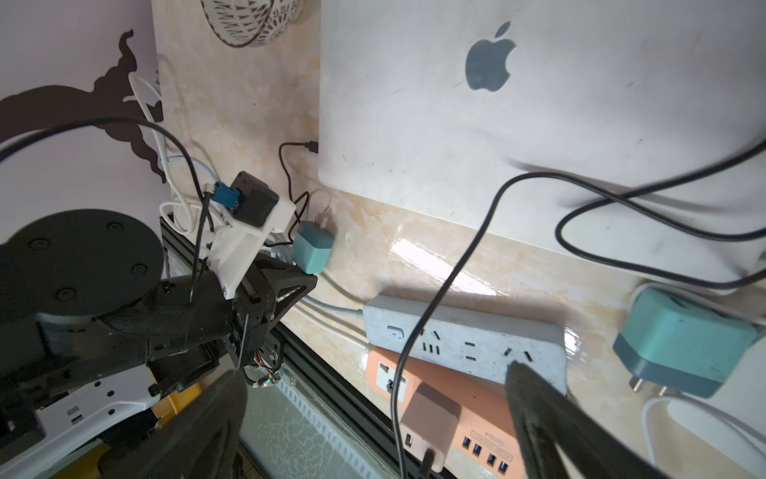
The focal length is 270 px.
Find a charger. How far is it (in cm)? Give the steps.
Location: (312, 250)
Edge pixels: (293, 241), (329, 255)
Apparent span = sqrt((329 - 293)^2 + (255 - 241)^2) = 39 px
True span ≈ 4.4 cm
Distance = focal length * true span / apparent span = 270 * 4.4 / 39 = 30.5 cm
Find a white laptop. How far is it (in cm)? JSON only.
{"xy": [538, 124], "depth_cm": 17.3}
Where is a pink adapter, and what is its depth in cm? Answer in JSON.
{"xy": [430, 419], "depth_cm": 22.5}
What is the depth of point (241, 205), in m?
0.21
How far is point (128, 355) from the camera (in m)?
0.18
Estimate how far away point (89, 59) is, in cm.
41.2
